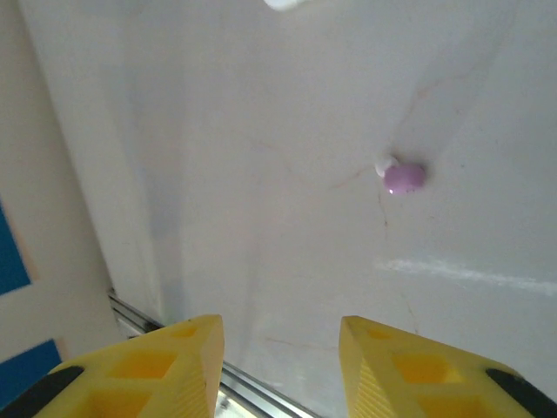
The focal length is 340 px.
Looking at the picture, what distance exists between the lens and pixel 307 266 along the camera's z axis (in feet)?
0.877

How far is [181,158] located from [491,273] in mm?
293

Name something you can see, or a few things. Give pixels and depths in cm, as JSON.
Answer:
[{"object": "loose earbud", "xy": [405, 177], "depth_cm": 17.9}]

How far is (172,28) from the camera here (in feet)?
0.988

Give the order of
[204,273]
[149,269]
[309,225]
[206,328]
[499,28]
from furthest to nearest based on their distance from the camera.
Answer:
[149,269]
[204,273]
[309,225]
[499,28]
[206,328]

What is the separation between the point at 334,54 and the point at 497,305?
0.529 feet

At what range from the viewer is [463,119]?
0.521ft

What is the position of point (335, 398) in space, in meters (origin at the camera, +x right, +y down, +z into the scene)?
(0.050, 0.163, 0.292)

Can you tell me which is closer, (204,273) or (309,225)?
(309,225)

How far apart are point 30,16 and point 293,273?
667 millimetres

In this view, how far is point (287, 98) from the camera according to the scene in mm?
232

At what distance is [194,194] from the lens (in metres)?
0.361

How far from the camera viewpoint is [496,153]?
0.153 meters

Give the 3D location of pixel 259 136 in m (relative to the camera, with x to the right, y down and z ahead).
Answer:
(-0.013, -0.056, 0.262)

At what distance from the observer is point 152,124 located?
382 mm

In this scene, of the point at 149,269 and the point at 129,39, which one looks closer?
the point at 129,39

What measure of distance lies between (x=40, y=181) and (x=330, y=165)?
2.245ft

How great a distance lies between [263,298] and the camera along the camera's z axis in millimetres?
326
